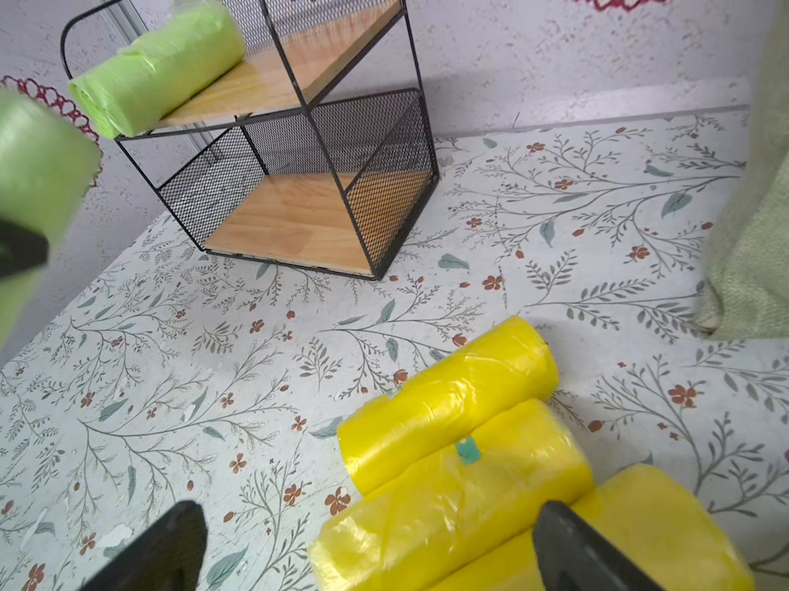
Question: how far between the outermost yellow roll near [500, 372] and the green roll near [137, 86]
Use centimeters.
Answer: I'd say 36.9 centimeters.

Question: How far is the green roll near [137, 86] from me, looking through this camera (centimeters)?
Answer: About 31.5 centimeters from the camera.

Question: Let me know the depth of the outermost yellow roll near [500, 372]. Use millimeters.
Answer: Looks like 212 millimeters.

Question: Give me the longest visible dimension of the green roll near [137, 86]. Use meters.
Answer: Looks like 0.172 meters.

